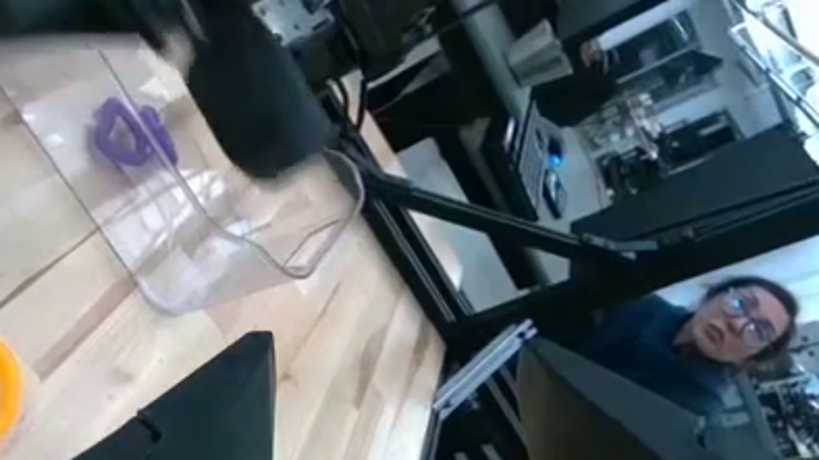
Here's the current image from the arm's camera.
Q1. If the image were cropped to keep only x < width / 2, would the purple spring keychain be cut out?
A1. No.

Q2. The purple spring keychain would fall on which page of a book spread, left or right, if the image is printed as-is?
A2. Left.

